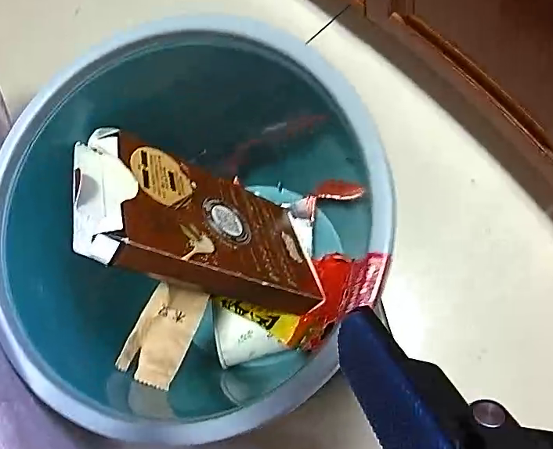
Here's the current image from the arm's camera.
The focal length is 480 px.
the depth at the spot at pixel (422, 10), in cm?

Estimated at 51.8 centimetres.

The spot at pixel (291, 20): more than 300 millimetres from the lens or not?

Yes

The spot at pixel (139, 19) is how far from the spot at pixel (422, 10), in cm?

Just about 53.6 centimetres.

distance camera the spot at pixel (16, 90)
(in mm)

I'd estimate 827 millimetres.

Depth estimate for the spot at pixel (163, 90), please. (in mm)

308 millimetres.

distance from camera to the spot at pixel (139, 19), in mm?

Approximately 809 millimetres.

